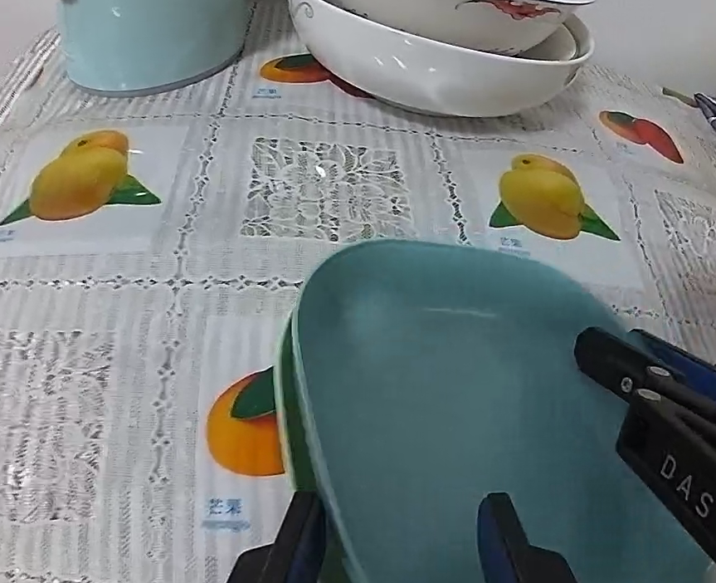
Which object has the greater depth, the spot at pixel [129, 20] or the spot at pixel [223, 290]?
The spot at pixel [129, 20]
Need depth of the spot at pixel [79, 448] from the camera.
16 centimetres
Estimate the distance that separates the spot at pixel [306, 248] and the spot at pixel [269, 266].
2 centimetres
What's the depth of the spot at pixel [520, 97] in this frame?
26 centimetres
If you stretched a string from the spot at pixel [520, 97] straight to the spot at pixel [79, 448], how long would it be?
27 centimetres
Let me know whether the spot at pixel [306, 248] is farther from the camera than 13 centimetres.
Yes
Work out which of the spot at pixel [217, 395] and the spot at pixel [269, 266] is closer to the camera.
The spot at pixel [217, 395]
